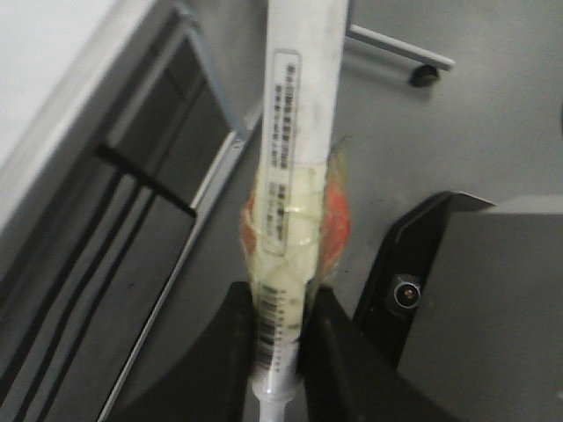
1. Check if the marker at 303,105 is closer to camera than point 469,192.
Yes.
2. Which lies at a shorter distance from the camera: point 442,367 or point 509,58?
Point 442,367 is the nearer one.
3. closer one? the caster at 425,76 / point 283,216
Point 283,216 is nearer the lens.
